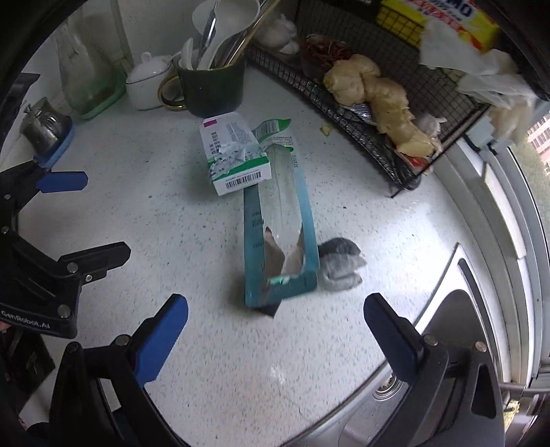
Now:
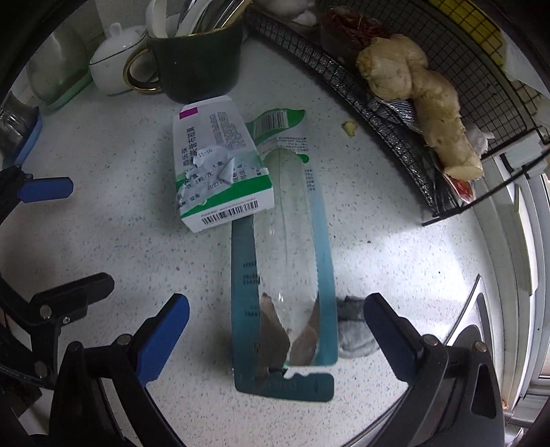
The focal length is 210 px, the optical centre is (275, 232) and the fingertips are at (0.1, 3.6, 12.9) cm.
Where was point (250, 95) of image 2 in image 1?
[252, 111]
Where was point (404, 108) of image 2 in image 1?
[362, 109]
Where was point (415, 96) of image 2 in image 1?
[368, 99]
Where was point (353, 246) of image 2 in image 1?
[332, 210]
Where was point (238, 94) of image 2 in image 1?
[243, 111]
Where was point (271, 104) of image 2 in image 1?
[267, 116]
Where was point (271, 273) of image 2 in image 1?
[271, 222]
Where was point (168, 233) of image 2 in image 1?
[197, 203]
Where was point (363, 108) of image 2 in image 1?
[334, 114]
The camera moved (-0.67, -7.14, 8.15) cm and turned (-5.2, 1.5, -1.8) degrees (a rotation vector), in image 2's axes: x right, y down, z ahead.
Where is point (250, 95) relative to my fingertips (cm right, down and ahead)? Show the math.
Same point in image 1: (252, 111)
Lens distortion: too large to triangulate
Depth by eye ≈ 22.0 cm
Right of the camera ≈ -3.0 cm
Down from the camera ≈ -17.0 cm
From the fingertips = (right, down, depth) - fingertips = (-3.0, -17.0, 22.0) - (0.1, 3.6, 12.9) = (-3.1, -20.6, 9.1) cm
Between the fingers? no
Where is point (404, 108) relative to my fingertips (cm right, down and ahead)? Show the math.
Same point in image 1: (362, 109)
Lens distortion: too large to triangulate
Depth by eye ≈ 17.6 cm
Right of the camera ≈ 14.8 cm
Down from the camera ≈ -14.2 cm
From the fingertips = (right, down, depth) - fingertips = (14.8, -14.2, 17.6) - (0.1, 3.6, 12.9) = (14.7, -17.8, 4.7) cm
Between the fingers? no
